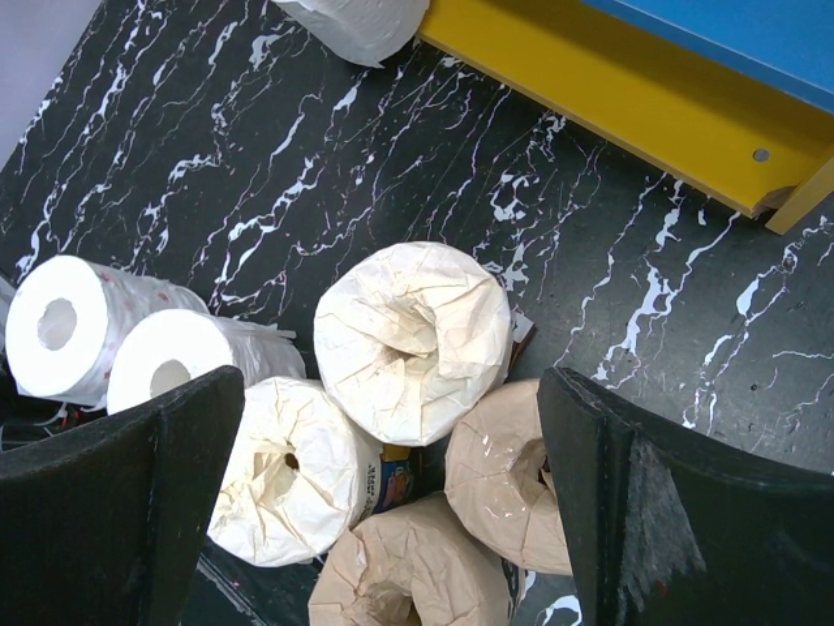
the paper towel wrapper at (412, 335) width estimate: 0.111 m
nearer item, the white roll at (175, 346) vs the tan roll at (497, 455): The tan roll
the tan roll at (497, 455) maximum length: 0.084 m
lens-to-paper towel wrapper at (412, 335) distance: 0.305 m
